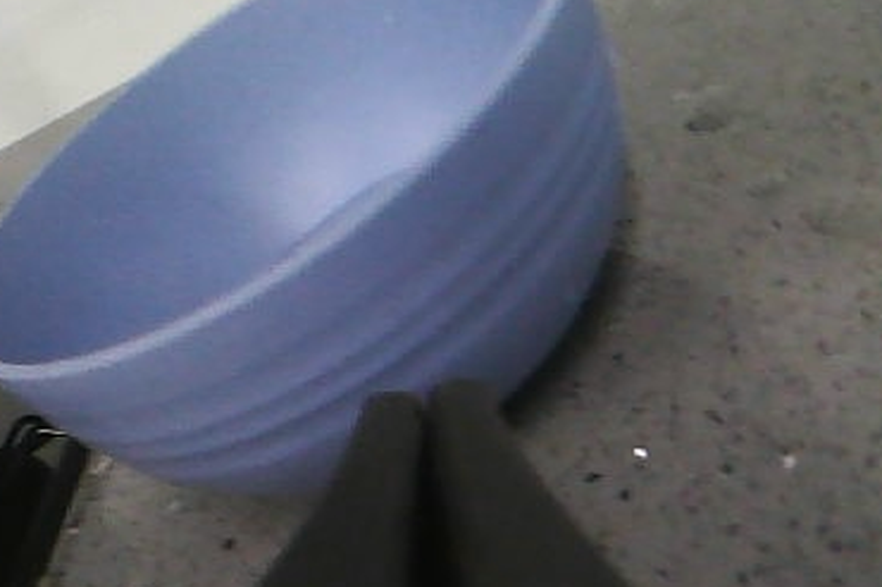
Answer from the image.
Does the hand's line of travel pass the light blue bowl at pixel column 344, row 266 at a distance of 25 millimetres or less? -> Yes
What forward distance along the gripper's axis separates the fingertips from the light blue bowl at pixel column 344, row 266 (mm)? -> Around 61 millimetres
